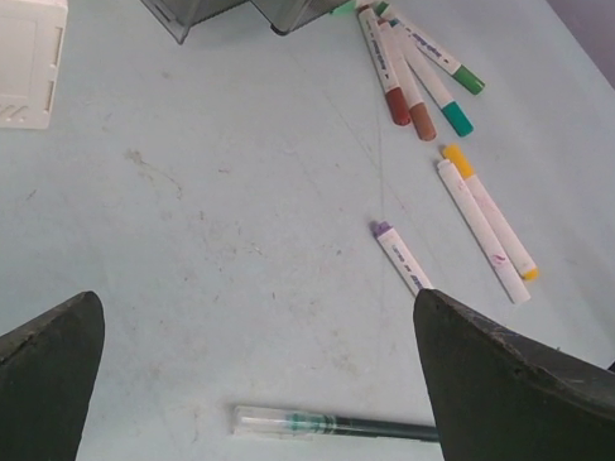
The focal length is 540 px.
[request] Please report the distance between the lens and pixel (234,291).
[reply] 304 millimetres
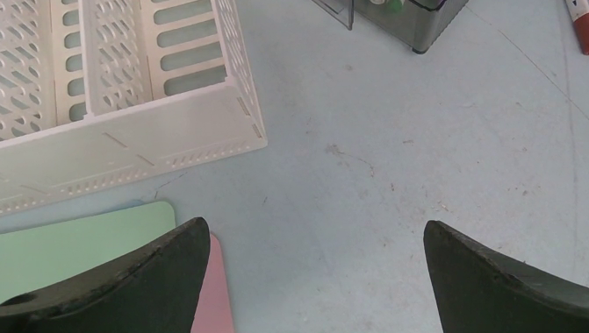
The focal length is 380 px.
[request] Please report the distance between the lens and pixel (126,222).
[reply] 284 millimetres
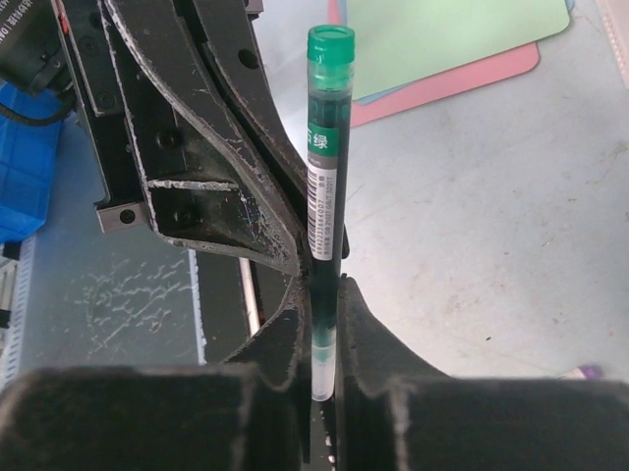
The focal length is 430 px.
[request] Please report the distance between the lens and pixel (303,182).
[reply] 131 millimetres
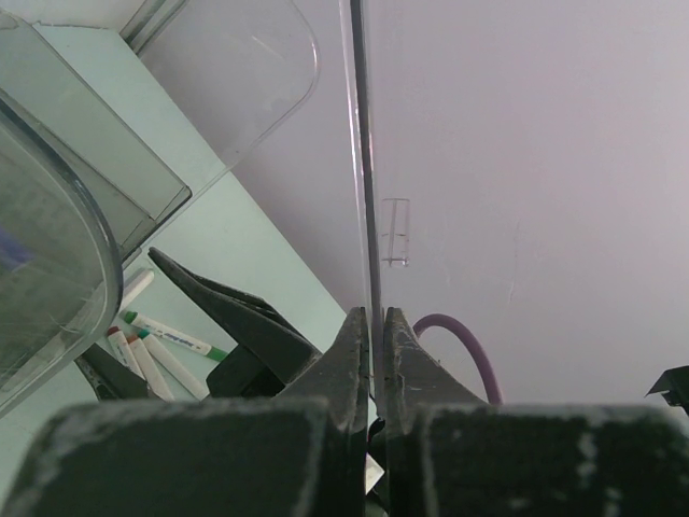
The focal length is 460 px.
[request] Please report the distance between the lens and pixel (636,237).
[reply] 632 millimetres
